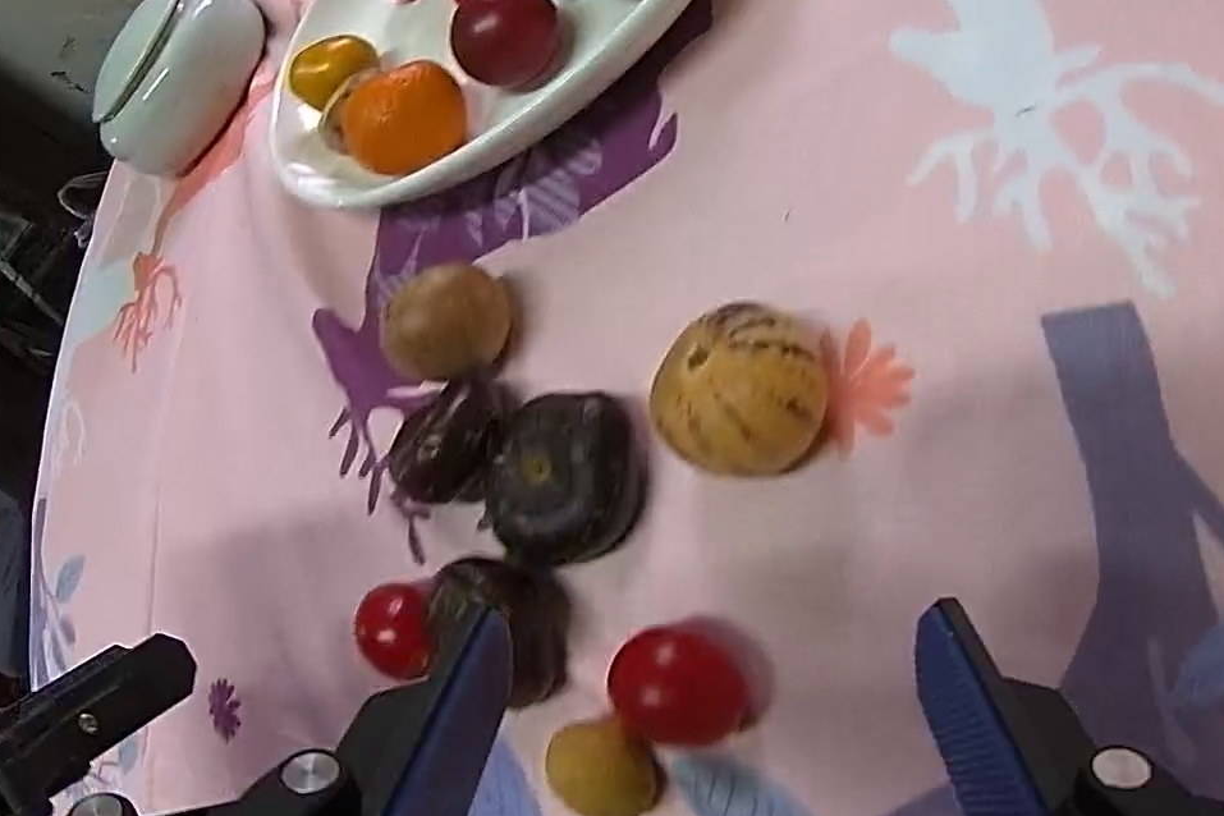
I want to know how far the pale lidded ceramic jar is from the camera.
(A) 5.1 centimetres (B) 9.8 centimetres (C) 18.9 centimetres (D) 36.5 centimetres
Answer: (D)
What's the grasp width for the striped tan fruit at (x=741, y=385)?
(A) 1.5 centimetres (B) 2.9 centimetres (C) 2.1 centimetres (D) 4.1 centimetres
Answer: (D)
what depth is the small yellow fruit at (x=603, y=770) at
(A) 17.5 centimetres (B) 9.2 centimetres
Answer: (A)
